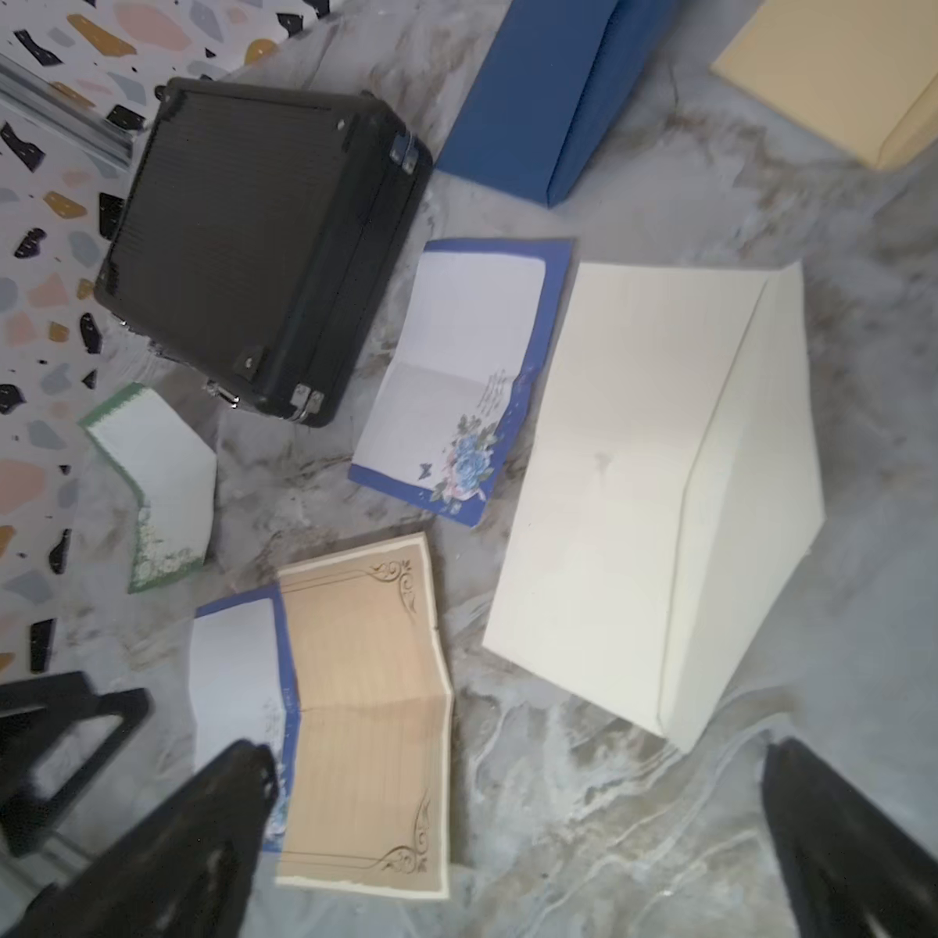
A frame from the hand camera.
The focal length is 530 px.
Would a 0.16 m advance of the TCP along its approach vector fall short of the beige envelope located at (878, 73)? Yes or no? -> Yes
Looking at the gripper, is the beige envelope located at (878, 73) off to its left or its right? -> The beige envelope located at (878, 73) is positioned to the gripper's right.
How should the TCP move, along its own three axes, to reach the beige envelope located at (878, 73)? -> The TCP reaches the beige envelope located at (878, 73) after a tool-frame translation of 0.167 m right, 0.132 m up and 0.238 m forward.
